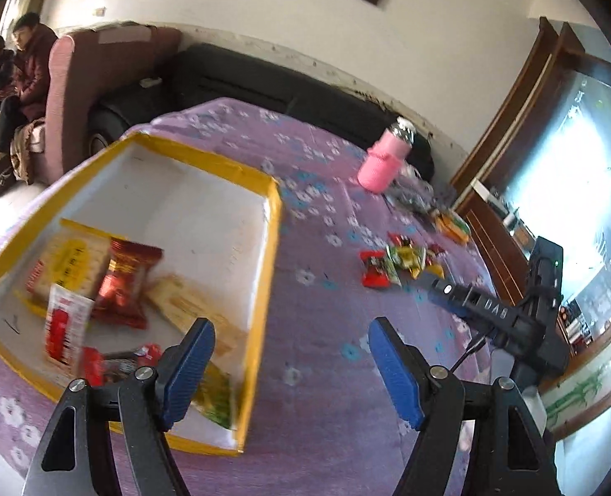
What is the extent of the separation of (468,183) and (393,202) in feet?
4.633

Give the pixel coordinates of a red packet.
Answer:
(127, 280)

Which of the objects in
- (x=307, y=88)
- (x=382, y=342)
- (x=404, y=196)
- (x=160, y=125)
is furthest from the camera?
(x=307, y=88)

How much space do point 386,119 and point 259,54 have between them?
95.3 cm

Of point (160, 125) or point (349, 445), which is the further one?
point (160, 125)

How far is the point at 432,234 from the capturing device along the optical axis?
58.3 cm

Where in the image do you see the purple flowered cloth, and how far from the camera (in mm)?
[325,375], 216 mm

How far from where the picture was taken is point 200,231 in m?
0.264

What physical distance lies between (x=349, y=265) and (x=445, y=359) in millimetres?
201

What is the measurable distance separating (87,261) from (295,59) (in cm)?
176.6

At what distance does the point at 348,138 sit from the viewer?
1.490 m

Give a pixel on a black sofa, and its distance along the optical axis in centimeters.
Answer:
[263,85], 130.9 centimeters

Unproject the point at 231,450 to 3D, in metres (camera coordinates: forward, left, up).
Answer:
(0.110, 0.042, -0.118)

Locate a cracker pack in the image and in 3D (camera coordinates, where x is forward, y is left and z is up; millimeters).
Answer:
[72, 259], at (146, 193, -8)

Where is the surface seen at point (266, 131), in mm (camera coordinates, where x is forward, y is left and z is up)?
(576, 92, 286)

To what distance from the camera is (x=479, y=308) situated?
0.532 feet

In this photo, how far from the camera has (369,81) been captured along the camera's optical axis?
1.454m

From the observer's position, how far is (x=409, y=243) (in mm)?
457

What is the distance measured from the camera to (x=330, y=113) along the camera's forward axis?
55.99 inches

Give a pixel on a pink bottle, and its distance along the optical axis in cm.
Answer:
[381, 164], 53.1 cm

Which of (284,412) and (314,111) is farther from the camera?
(314,111)

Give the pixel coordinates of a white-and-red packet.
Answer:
(64, 325)

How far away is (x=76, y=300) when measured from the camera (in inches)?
4.87
